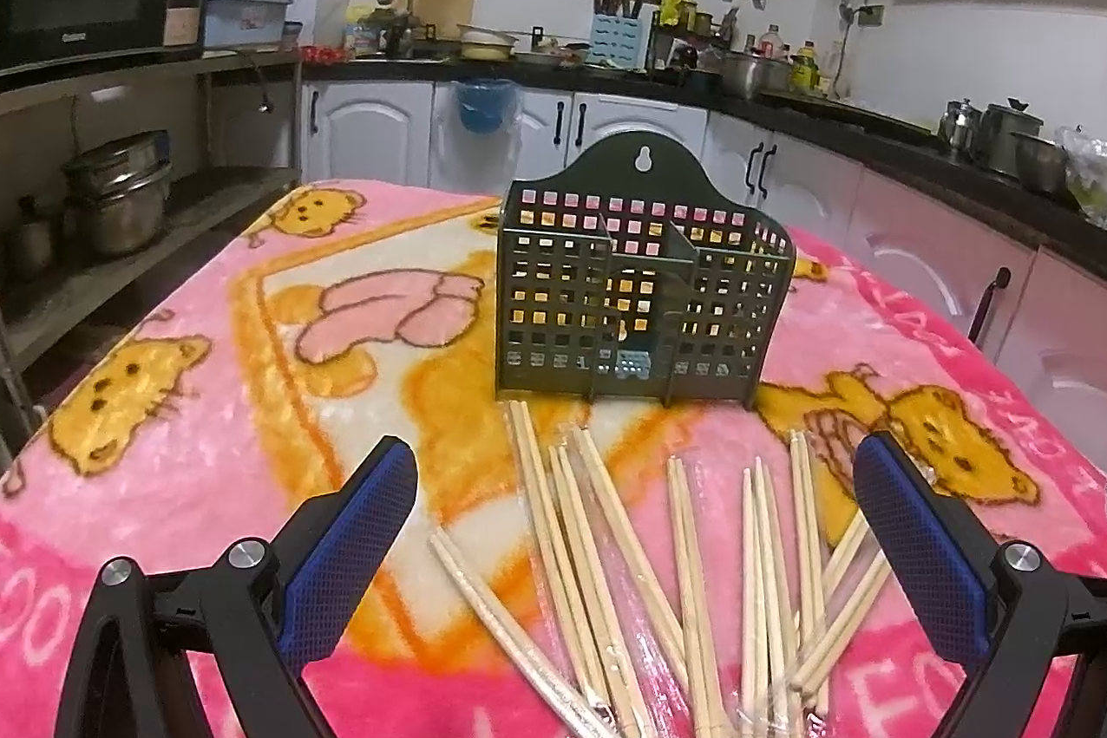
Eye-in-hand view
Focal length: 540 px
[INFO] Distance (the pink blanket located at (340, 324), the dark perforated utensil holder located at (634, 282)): 22.9 centimetres
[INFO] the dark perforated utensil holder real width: 17.7 centimetres
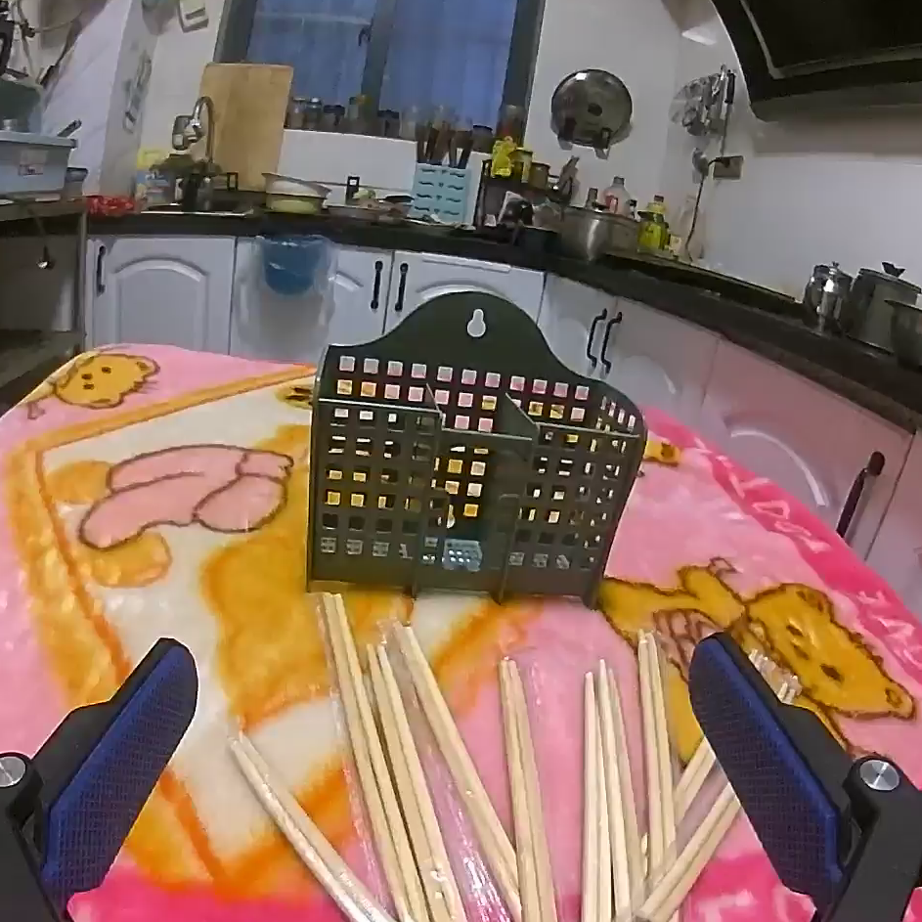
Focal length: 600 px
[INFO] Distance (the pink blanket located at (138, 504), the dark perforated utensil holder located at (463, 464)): 22.4 centimetres
